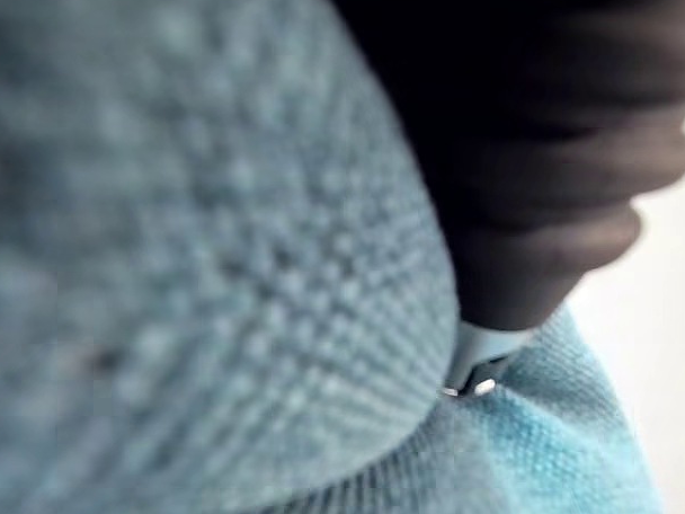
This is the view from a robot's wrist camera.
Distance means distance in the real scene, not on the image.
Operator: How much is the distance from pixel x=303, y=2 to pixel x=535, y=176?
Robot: Roughly 6.0 cm
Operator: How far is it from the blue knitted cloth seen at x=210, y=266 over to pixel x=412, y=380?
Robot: Roughly 5.8 cm
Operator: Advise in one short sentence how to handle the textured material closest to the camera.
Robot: Pinch it gently and lift slowly so the weave doesn't snag or stretch.
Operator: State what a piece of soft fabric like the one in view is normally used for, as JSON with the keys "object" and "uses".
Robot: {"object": "soft fabric", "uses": ["clothing", "covering things", "wiping"]}
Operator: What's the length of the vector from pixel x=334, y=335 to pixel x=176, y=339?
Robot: Roughly 3.2 cm
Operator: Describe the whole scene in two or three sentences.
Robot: A blue-grey fabric with a visible knit-like texture fills much of the view, very close to the camera and partly out of focus. A dark, ribbed part comes down from the upper right to a pale tip that meets the fabric. The background at the right edge is a plain off-white.
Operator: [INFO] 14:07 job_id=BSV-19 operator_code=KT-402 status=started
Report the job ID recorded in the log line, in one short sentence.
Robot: The job ID is BSV-19.
